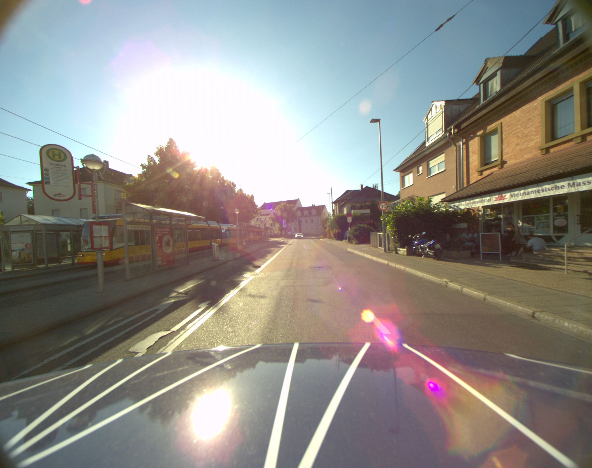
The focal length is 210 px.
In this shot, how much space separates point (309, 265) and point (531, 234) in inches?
381

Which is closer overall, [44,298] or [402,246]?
[44,298]

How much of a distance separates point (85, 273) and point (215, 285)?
377 inches

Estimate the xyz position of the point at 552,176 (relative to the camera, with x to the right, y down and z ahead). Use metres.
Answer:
(8.62, -1.91, 7.10)

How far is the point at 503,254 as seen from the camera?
9945mm

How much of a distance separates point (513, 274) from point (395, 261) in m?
4.27

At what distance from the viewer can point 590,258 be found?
633 cm

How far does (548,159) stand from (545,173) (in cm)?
168

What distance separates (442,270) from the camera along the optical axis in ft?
26.0

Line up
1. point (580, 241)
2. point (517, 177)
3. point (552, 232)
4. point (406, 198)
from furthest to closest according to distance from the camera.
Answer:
1. point (406, 198)
2. point (517, 177)
3. point (552, 232)
4. point (580, 241)

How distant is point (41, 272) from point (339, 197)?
45.9 meters

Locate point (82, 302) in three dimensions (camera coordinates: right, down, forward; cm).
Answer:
(-543, 174, 535)

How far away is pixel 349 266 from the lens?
10.3 meters

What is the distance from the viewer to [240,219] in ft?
186

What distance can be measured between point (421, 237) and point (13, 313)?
14272mm

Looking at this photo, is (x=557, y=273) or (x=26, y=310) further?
(x=557, y=273)

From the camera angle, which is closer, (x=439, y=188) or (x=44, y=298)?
(x=44, y=298)

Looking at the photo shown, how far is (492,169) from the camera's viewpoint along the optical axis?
431 inches

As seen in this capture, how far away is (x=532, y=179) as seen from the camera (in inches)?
308

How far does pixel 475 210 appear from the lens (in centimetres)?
1210

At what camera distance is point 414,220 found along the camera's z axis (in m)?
12.8

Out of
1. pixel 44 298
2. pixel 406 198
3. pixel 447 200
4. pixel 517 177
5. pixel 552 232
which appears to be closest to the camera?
pixel 44 298

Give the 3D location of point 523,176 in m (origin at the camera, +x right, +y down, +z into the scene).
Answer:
(9.16, -2.28, 8.50)
